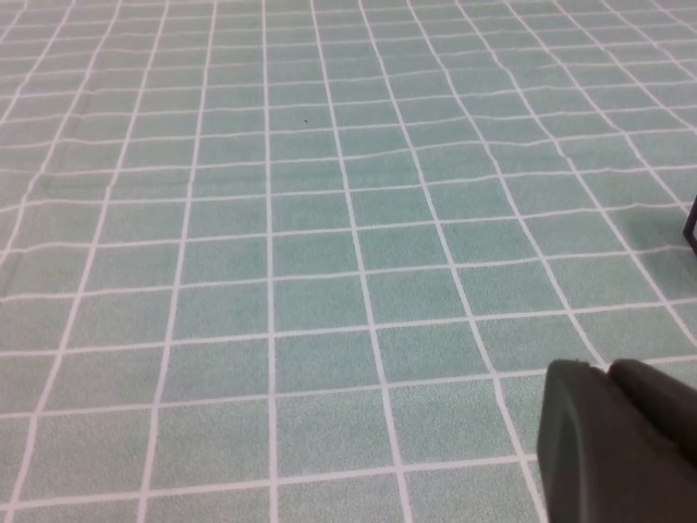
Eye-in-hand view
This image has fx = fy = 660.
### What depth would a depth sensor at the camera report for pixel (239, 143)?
44.3 centimeters

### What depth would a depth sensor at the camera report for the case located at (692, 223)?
34.4 centimeters

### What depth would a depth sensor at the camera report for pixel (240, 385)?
28.0 centimeters

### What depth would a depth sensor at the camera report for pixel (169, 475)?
24.7 centimeters

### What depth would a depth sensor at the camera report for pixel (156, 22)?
62.4 centimeters

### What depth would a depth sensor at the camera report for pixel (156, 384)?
28.2 centimeters

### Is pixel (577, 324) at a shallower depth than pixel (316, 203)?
yep

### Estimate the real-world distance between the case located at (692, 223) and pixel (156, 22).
50.0 centimeters

